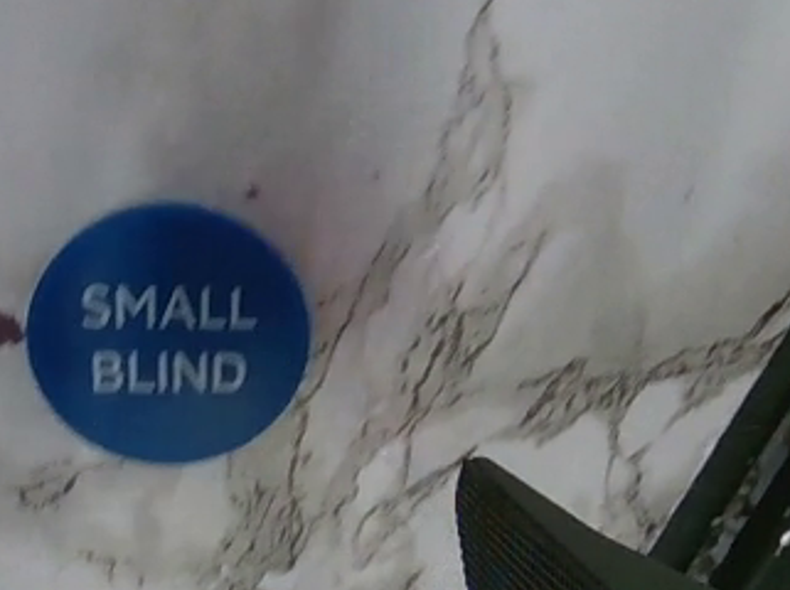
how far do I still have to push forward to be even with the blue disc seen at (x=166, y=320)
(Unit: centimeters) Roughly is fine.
Estimated 3 centimeters.
